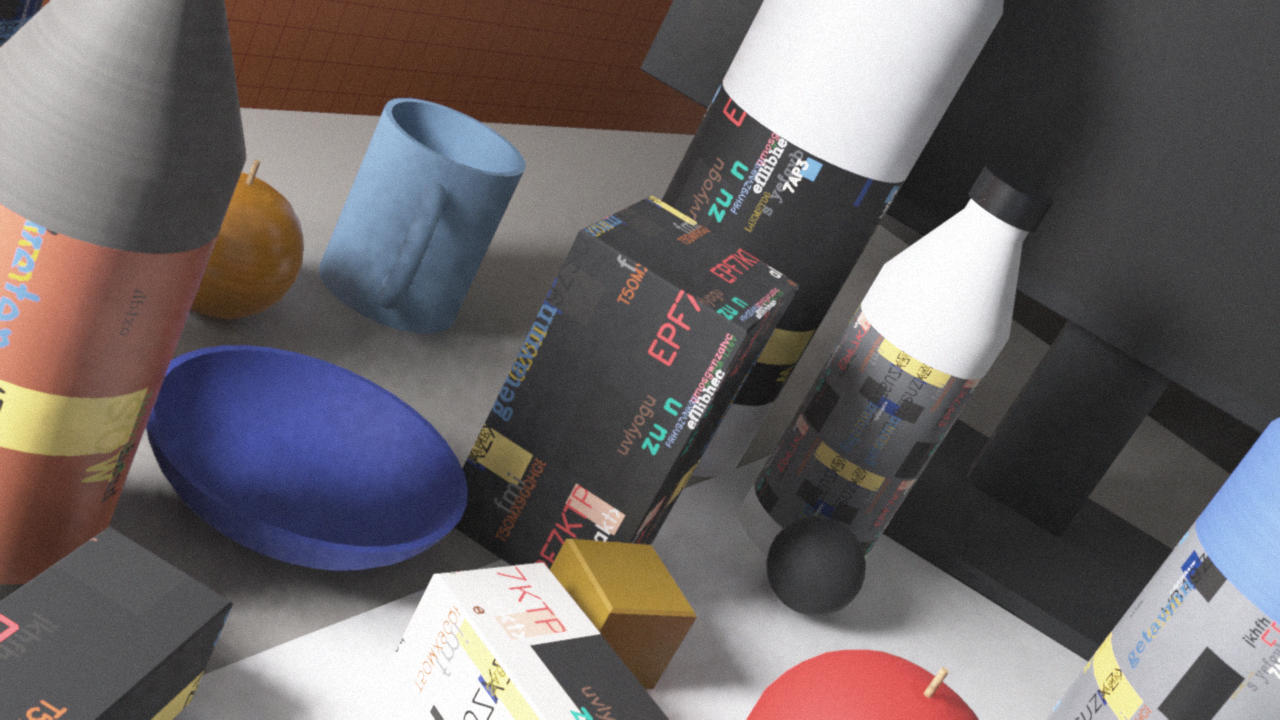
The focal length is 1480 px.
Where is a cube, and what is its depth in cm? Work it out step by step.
Position in the image: (627, 601)
Edges: (586, 540), (675, 651)
Size in the image = √((675 - 586)² + (651 - 540)²) = 142 px
Physical size ≈ 4.8 cm
Distance from the camera = focal length × physical size / size in the image = 1480 × 4.8 / 142 = 50.0 cm
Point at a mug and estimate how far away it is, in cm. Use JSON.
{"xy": [428, 199], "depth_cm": 60.0}
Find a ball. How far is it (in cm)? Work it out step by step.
Position in the image: (816, 566)
Edges: (766, 566), (865, 566)
Size in the image = 865 - 766 = 99 px
Physical size ≈ 3.9 cm
Distance from the camera = focal length × physical size / size in the image = 1480 × 3.9 / 99 = 58.3 cm
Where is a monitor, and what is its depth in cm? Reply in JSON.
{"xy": [1108, 257], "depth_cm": 70.3}
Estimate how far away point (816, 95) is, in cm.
58.0
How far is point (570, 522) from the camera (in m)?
0.521
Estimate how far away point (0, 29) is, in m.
0.394
